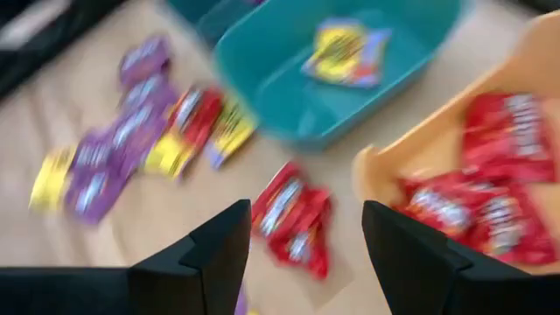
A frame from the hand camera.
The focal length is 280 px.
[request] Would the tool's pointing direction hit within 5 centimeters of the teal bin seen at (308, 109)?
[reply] yep
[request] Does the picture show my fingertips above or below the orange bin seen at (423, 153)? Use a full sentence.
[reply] The fingertips appear below the orange bin seen at (423, 153) in the picture.
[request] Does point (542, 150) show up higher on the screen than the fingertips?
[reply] Yep.
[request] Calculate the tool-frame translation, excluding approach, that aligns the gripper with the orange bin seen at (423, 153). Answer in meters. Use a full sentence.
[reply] To line the gripper up with the orange bin seen at (423, 153) in its own frame, it should move 0.12 meters right and 0.03 meters down.
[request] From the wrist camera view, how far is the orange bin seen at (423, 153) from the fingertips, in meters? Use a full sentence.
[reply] The straight-line distance between the gripper tips and the orange bin seen at (423, 153) is 0.20 meters.
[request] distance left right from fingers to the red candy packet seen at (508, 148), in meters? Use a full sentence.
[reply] The left/right gap between the gripper fingers and the red candy packet seen at (508, 148) measures 0.18 meters right.
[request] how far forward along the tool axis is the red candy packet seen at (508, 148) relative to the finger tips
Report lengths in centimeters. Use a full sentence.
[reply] Along the tool axis, the red candy packet seen at (508, 148) sits beyond the tool tip by 13 centimeters.
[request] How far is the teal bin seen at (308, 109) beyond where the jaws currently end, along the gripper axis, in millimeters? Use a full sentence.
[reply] The remaining forward travel before the fingers are even with the teal bin seen at (308, 109) is 216 millimeters.
